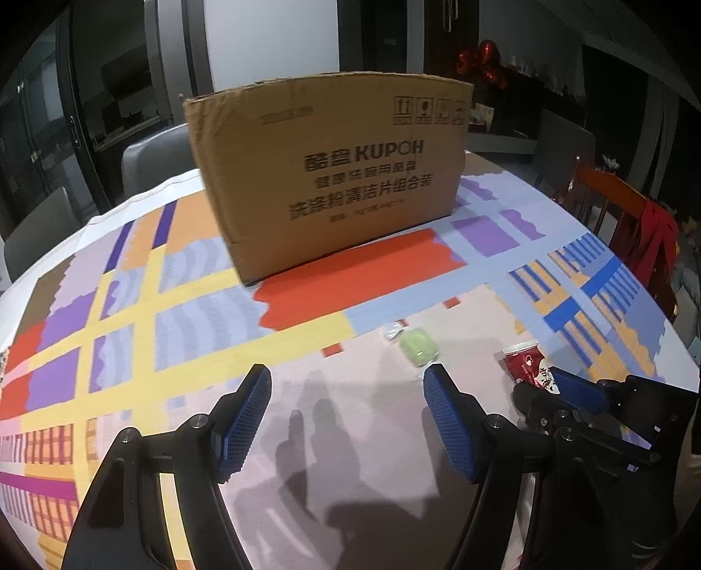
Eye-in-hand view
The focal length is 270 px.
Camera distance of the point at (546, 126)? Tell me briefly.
88.4 centimeters or so.
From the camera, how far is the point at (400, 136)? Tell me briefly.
It's 18.0 centimeters away.
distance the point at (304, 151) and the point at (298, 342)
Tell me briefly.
I'd say 13.0 centimeters.
